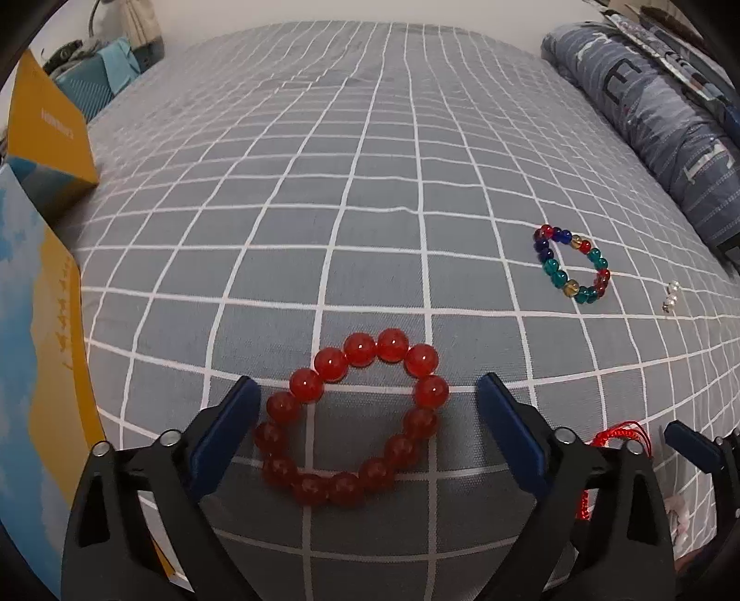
**Question:** Could you estimate how far pixel (289, 148) is from the camera?
**Answer:** About 21.3 cm

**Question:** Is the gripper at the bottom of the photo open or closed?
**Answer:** The gripper is open.

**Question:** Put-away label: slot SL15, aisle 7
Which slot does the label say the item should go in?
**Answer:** SL15

**Question:** How far away from the viewer does pixel (163, 140) sit?
**Answer:** About 24.7 cm

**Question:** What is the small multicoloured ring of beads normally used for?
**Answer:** Wearing as jewellery

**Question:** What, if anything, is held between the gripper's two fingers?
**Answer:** Nothing

**Question:** Report the depth value at pixel (216, 353).
**Answer:** About 11.5 cm

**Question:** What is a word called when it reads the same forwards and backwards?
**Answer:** A palindrome

**Question:** In terms of distance from the camera, does the grey bedsheet at (370, 185) exceed the red beads at (352, 423)?
**Answer:** Yes

